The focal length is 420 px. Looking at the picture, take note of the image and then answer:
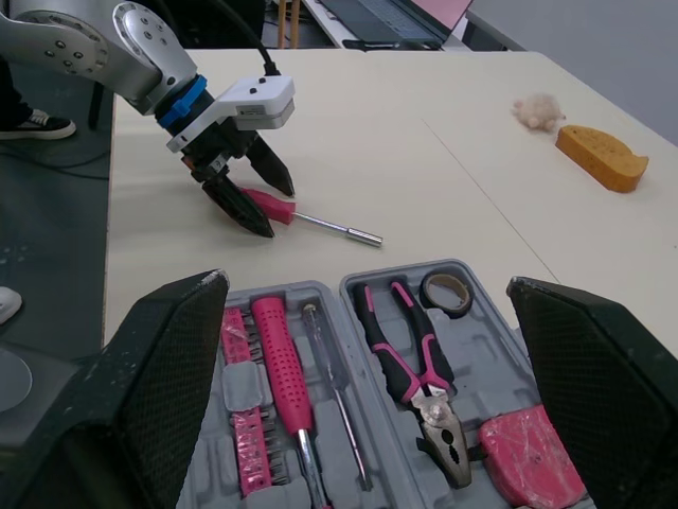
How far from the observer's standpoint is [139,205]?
392mm

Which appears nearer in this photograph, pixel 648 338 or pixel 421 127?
pixel 648 338

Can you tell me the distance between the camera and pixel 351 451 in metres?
0.247

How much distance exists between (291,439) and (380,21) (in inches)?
44.76

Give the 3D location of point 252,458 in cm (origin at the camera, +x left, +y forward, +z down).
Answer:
(5.1, 23.6, 11.7)

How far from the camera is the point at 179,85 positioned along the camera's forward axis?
1.056 ft

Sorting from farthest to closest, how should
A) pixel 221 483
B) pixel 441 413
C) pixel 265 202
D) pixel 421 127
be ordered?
pixel 421 127 → pixel 265 202 → pixel 441 413 → pixel 221 483

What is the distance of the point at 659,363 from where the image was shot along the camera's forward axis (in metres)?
0.060

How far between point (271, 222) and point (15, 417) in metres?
0.259

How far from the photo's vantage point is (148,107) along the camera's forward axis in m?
0.331

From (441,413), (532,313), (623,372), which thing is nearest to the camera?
(623,372)

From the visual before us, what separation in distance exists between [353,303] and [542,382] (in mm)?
245

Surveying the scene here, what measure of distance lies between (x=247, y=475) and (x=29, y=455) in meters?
0.203

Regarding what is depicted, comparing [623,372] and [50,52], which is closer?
[623,372]

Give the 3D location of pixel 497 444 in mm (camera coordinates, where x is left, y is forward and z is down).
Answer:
(-98, 256, 119)

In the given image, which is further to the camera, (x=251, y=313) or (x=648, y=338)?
(x=251, y=313)

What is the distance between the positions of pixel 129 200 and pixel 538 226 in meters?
0.424

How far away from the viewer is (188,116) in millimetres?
331

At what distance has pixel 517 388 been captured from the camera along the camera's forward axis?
11.47 inches

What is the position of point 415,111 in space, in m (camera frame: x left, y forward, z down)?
(-0.109, 0.597, -0.209)

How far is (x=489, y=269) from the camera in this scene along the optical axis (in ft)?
1.274

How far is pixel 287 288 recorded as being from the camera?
32.1 cm

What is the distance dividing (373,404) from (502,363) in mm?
108
